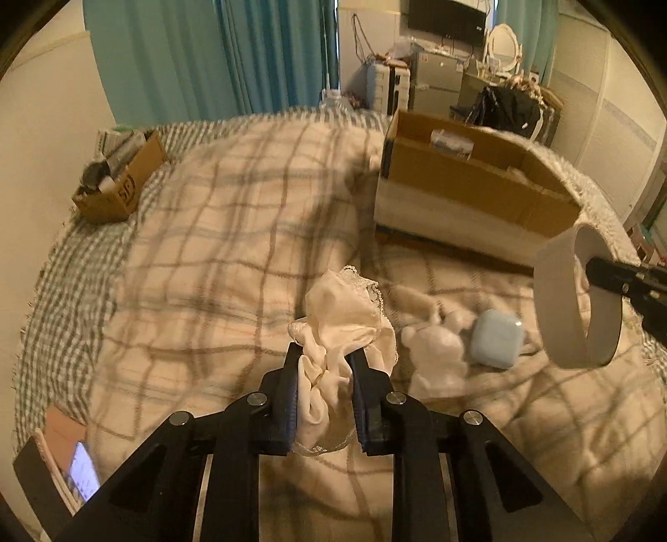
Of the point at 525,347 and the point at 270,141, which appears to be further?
the point at 270,141

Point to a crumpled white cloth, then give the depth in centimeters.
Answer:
(345,320), 10.9 centimeters

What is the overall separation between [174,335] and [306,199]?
0.191 metres

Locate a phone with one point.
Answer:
[83,471]

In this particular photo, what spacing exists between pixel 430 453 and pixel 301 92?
245.7cm

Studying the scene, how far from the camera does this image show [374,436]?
0.062 m

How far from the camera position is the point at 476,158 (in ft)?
0.972

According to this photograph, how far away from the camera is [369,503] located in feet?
0.334

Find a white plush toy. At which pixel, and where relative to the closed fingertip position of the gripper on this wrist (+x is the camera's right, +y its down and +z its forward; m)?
(436,349), offset (0.085, 0.013, 0.044)

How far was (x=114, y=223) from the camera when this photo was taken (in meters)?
0.377

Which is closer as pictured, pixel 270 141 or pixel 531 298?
pixel 531 298

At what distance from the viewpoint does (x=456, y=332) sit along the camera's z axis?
17.8cm

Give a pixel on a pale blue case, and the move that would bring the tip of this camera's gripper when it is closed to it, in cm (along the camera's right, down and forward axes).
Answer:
(497, 338), offset (14.7, 1.0, 4.7)

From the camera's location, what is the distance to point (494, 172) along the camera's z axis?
16.4cm

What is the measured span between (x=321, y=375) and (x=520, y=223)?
22.7 centimetres

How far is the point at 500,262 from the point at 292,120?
1.296 ft

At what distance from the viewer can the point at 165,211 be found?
0.281 meters

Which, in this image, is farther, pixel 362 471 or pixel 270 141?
pixel 270 141

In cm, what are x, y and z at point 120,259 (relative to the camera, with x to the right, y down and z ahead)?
(-33.4, -4.2, 32.6)

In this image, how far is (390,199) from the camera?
220 millimetres

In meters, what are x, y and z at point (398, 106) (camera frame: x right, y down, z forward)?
(0.564, -1.336, 1.527)
